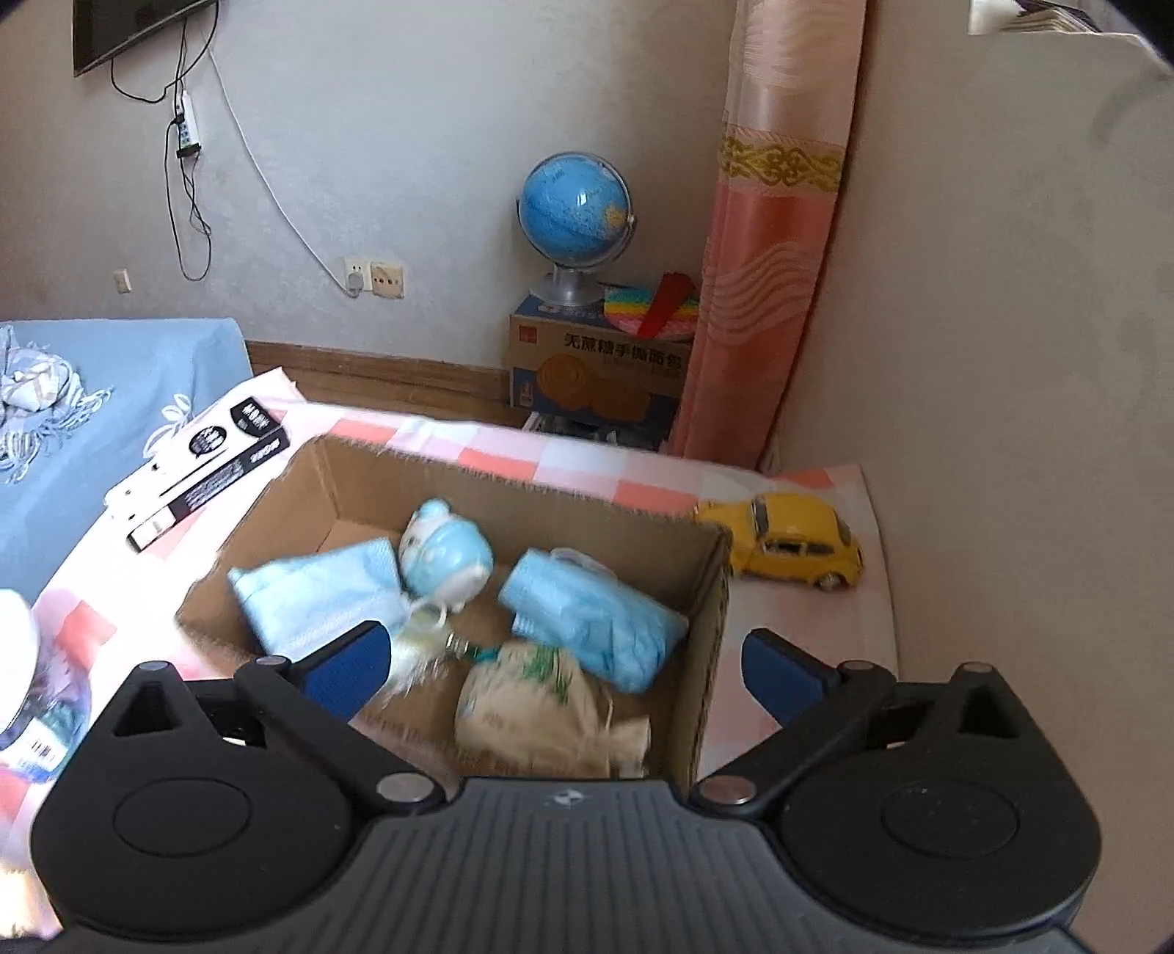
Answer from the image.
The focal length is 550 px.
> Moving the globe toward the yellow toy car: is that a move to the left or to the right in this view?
Right
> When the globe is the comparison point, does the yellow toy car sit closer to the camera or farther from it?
Closer
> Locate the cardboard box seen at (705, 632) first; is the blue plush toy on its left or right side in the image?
Left
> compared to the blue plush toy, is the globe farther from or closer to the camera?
Farther
